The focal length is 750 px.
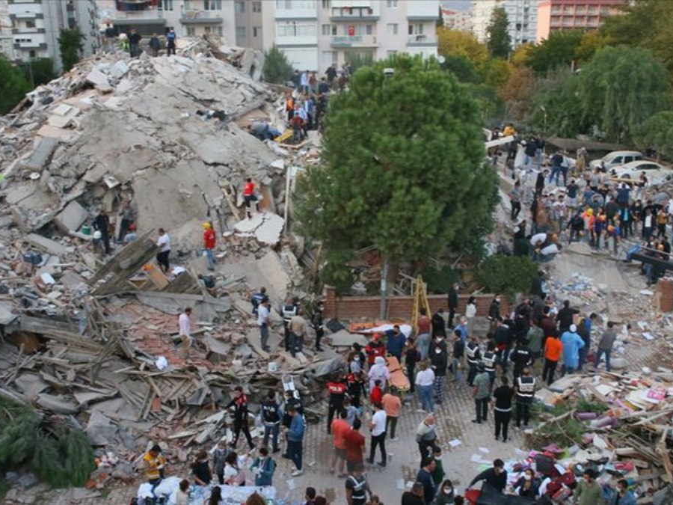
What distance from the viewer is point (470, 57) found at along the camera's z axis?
76.2 meters

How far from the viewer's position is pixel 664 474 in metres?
12.0

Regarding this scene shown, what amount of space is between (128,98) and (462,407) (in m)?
15.5

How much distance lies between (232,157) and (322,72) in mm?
37179

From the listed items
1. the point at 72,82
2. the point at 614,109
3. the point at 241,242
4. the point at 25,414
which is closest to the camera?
the point at 25,414

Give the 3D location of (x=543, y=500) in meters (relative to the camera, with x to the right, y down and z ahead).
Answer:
(2.88, 3.46, 10.44)

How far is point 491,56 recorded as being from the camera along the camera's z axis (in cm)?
7942

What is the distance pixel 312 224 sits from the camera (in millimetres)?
17884

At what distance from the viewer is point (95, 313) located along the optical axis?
51.9 ft

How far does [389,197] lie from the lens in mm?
17133

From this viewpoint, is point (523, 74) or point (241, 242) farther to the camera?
point (523, 74)

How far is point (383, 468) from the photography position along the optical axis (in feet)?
42.2

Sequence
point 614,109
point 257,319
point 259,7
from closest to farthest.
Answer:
point 257,319, point 614,109, point 259,7

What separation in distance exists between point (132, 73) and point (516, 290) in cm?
1627

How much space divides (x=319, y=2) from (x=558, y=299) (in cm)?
4296

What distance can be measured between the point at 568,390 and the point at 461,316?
3279 mm

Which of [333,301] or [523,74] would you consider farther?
[523,74]

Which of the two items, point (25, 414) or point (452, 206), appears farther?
point (452, 206)

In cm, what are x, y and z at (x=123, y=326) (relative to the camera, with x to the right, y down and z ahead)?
(-469, 163, 1636)

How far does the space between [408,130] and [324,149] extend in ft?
7.15

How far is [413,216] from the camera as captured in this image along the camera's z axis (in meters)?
16.7

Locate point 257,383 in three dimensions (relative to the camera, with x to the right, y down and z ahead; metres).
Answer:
(-1.60, 2.65, 15.09)

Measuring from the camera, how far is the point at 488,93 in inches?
2041
